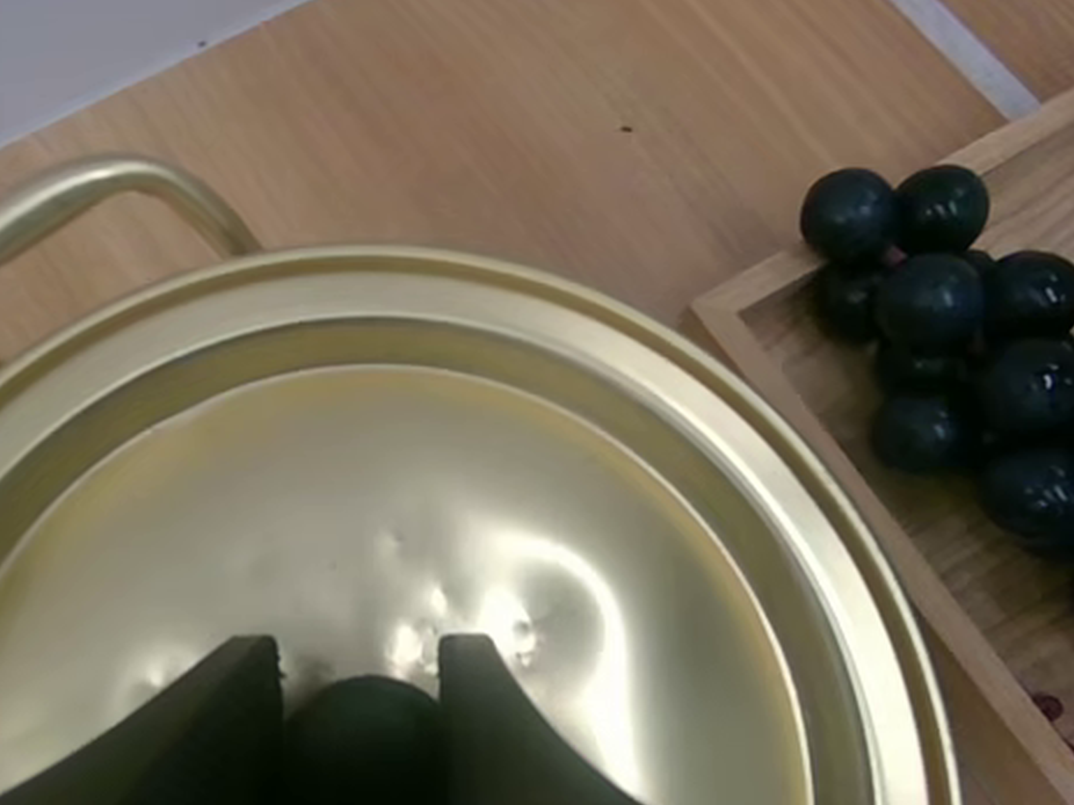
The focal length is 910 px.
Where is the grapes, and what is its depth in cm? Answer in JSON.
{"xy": [1014, 409], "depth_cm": 17.8}
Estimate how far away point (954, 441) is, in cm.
18.8
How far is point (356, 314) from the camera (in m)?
0.151
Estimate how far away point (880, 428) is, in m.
0.196
